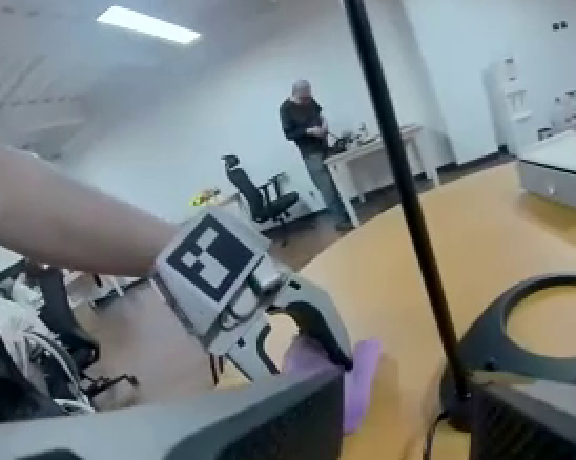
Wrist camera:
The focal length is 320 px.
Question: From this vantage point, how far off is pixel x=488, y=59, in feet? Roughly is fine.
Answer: Approximately 8 ft

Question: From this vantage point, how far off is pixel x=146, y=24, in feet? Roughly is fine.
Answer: Approximately 7 ft

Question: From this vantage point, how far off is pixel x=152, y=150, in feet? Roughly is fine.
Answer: Approximately 14 ft

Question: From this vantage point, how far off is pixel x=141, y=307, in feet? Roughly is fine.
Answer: Approximately 13 ft

